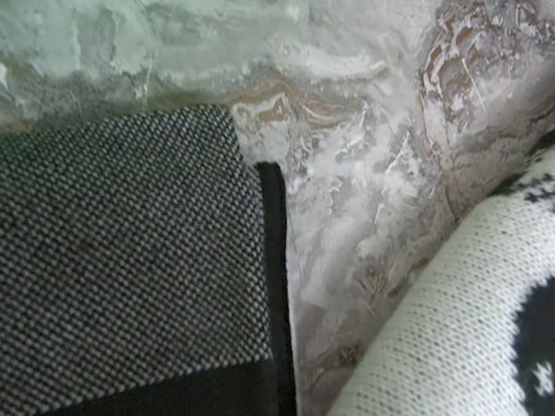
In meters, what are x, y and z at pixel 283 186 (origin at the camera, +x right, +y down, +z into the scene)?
(0.003, -0.007, 0.172)

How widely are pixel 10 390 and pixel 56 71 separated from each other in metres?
0.09

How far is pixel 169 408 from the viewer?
14.4cm

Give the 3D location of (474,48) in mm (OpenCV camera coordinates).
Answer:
(98, -73, 232)

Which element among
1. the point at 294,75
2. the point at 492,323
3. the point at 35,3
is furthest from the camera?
the point at 294,75

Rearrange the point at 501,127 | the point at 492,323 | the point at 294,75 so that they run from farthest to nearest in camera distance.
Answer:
the point at 501,127, the point at 294,75, the point at 492,323

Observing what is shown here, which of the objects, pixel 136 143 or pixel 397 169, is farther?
pixel 397 169

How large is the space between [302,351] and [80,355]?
0.07 meters

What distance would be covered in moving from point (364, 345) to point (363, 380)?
3.7 cm

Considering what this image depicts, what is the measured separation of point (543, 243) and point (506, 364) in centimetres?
4.7

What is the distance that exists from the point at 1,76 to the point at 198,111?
0.191 ft

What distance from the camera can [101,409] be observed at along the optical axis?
139 mm

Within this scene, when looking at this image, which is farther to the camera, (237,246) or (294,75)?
(294,75)

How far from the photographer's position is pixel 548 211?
0.561ft

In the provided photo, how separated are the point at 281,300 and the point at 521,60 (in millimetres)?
180

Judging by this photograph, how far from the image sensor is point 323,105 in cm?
20.0

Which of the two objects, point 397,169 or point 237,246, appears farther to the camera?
point 397,169

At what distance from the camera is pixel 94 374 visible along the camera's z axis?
140 mm

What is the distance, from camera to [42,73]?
0.559 feet

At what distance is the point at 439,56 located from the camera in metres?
0.22

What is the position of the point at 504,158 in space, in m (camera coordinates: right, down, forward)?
(0.112, -0.023, 0.226)

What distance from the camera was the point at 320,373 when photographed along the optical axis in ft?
0.59

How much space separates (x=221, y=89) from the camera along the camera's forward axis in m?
0.19
